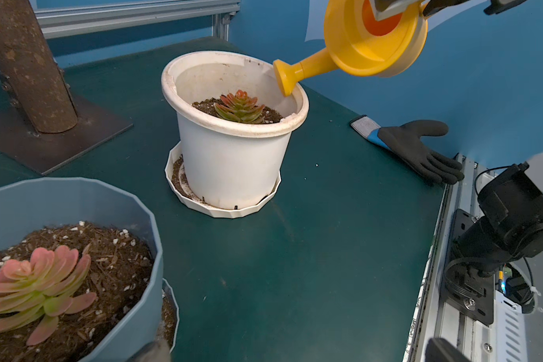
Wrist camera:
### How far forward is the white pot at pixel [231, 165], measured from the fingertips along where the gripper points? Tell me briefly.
Still 8.6 inches.

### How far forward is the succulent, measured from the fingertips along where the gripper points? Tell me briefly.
Still 10.3 inches.

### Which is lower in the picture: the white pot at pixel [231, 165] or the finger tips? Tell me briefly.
The finger tips are lower in the picture.

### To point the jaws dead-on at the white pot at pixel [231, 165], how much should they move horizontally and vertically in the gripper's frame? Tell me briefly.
The gripper should go 3.0 inches left and 0.8 inches down.

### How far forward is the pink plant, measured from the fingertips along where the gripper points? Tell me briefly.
Still 2.3 inches.

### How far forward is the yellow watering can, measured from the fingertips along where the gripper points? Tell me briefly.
Still 9.3 inches.

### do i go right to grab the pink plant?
no

